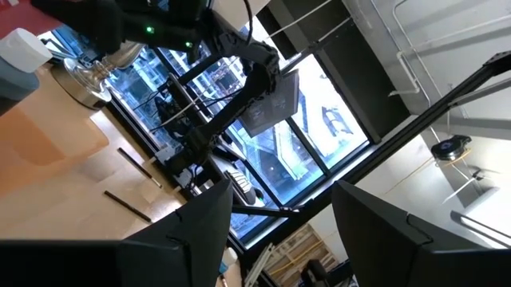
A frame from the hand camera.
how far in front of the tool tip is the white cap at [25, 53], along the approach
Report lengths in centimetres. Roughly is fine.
About 11 centimetres along the axis.
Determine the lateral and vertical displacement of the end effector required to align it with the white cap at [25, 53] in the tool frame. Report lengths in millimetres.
The gripper should go 191 millimetres to the left and 56 millimetres up.
